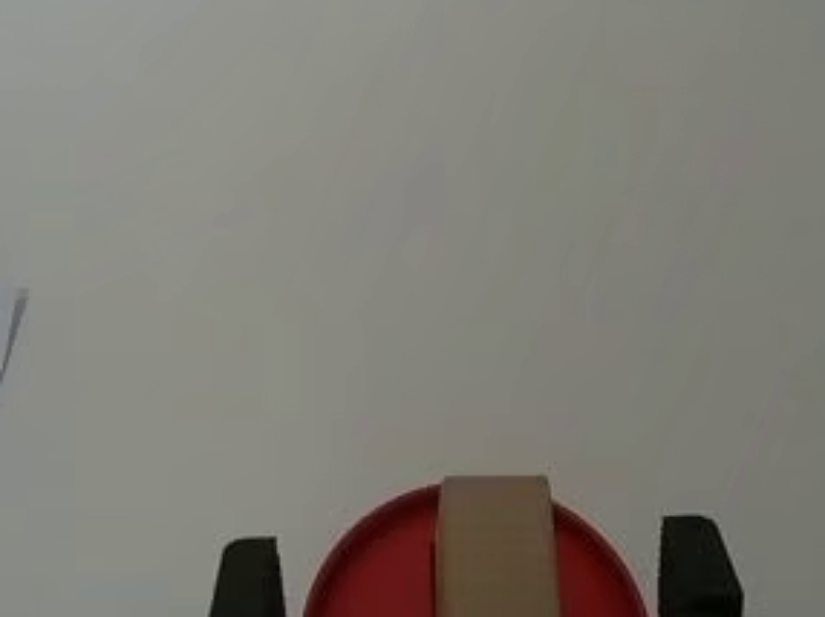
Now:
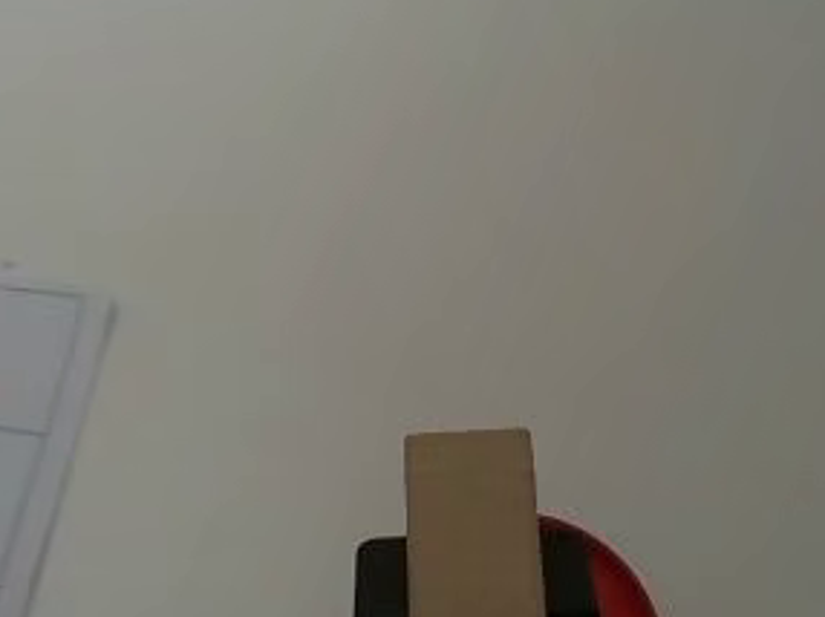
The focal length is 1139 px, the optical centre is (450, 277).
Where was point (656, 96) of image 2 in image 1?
[742, 4]
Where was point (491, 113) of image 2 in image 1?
[548, 33]
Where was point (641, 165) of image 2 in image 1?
[728, 79]
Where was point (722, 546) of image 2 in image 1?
out of view
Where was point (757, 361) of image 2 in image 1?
out of view
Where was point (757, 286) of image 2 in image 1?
out of view
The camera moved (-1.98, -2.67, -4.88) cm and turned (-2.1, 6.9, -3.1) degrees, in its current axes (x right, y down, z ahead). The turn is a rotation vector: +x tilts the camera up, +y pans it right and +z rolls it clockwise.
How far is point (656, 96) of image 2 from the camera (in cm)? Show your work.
Same point in image 1: (742, 4)
Lens distortion: small
Corrected for the turn = (742, 4) rotated by (2.1, -6.9, 3.1) degrees = (617, -21)
Parallax in y = -21 - 96 = -117 px
Pixels from centre = -21 - 277 = -298 px
Depth = (focal length * move down - pixels from centre * move ahead) / parallax = (1139 * (-2.67) - (-298) * (-4.88)) / (-117) = (-3041.13 - 1454.24) / (-117) = -4495.37 / (-117) = 38.4 cm
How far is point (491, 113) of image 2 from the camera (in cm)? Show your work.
Same point in image 1: (548, 33)
Lens distortion: small
Corrected for the turn = (548, 33) rotated by (2.1, -6.9, 3.1) degrees = (425, -8)
Parallax in y = -8 - 113 = -121 px
Pixels from centre = -8 - 277 = -285 px
Depth = (focal length * move down - pixels from centre * move ahead) / parallax = (1139 * (-2.67) - (-285) * (-4.88)) / (-121) = (-3041.13 - 1390.8) / (-121) = -4431.93 / (-121) = 36.6 cm
